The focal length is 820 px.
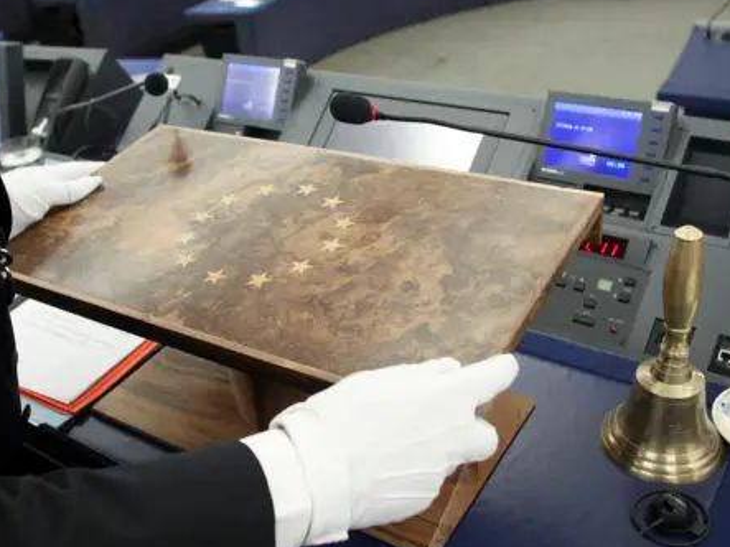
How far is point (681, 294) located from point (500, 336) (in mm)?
195

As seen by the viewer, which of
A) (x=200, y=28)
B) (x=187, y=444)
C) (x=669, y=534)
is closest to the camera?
(x=669, y=534)

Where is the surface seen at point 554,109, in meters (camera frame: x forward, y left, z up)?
(1.21, -0.28, 0.24)

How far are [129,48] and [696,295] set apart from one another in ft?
14.0

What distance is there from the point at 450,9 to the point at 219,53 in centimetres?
169

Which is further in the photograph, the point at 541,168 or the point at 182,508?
the point at 541,168

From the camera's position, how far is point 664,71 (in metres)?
3.82

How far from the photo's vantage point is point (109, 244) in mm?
807

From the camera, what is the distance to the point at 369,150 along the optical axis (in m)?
1.32

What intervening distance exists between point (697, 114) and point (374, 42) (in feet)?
11.5

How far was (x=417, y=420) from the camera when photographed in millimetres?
631

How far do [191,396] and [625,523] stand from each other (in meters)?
0.48

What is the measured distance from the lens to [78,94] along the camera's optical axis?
1795mm

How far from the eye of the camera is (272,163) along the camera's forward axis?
0.92 metres

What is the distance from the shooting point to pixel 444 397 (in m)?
0.61

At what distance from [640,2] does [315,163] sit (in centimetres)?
457

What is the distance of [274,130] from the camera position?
1.44 metres

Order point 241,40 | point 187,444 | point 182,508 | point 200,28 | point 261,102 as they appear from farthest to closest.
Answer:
point 200,28 → point 241,40 → point 261,102 → point 187,444 → point 182,508

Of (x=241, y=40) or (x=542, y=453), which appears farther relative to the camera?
(x=241, y=40)

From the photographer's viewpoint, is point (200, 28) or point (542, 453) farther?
point (200, 28)

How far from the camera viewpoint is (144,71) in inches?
86.5

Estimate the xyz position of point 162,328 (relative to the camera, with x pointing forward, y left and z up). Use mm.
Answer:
(670, 166, -45)

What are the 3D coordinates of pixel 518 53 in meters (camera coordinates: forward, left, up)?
(4.27, -0.80, 1.15)
